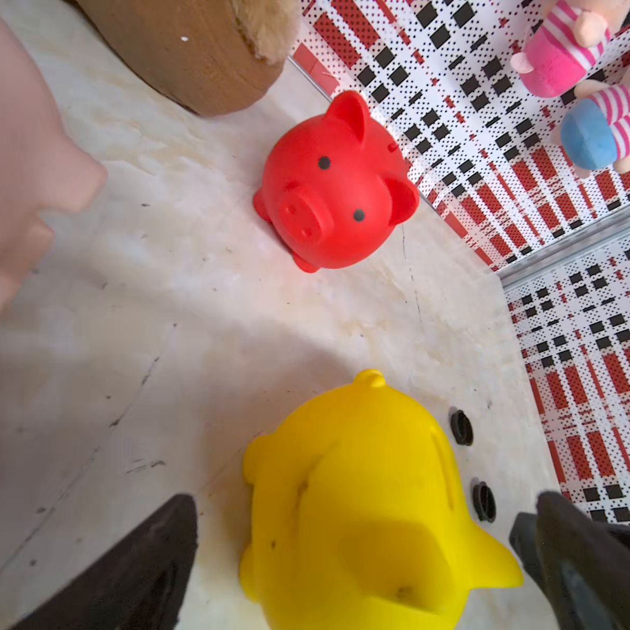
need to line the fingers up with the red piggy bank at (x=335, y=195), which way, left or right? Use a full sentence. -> In the photo, the red piggy bank at (x=335, y=195) is found to the left of the gripper.
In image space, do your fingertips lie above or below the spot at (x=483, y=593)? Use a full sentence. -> In the photo, the fingertips are above the spot at (x=483, y=593).
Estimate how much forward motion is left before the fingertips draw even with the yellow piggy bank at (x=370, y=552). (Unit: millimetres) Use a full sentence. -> Along where the gripper points, the separation between its tips and the yellow piggy bank at (x=370, y=552) is 11 mm.
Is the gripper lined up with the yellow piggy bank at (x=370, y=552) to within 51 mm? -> yes
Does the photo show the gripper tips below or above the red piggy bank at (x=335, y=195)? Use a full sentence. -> In the photo, the gripper tips are below the red piggy bank at (x=335, y=195).
